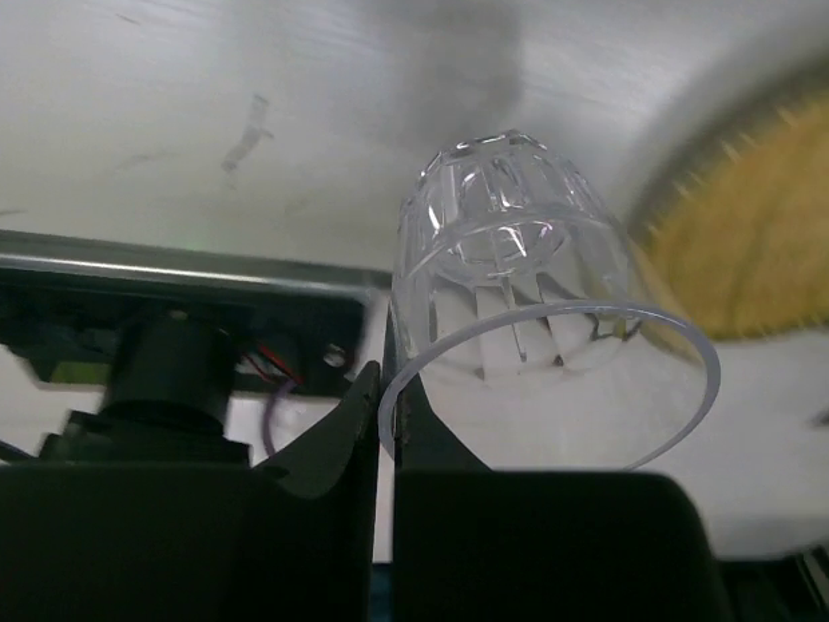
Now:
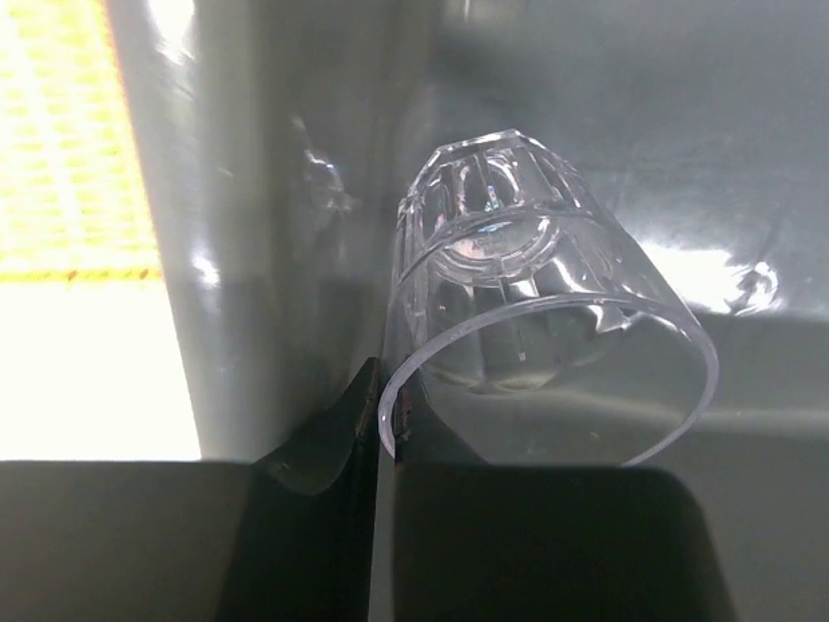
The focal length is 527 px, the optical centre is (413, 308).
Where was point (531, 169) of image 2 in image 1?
moved
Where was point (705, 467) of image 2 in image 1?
out of view
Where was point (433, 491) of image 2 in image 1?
on the gripper
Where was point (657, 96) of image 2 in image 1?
out of view
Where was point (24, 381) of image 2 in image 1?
out of view
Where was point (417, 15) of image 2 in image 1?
out of view
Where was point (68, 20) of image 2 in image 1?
out of view
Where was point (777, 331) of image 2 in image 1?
out of view
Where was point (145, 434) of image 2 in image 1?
out of view
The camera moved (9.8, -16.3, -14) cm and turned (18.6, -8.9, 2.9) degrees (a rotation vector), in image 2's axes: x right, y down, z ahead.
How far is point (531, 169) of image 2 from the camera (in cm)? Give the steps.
Same point in image 1: it moved, so can't triangulate
Depth ≈ 20.2 cm
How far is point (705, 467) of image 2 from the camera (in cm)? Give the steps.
Same point in image 1: out of view, so can't triangulate
Depth ≈ 24.9 cm
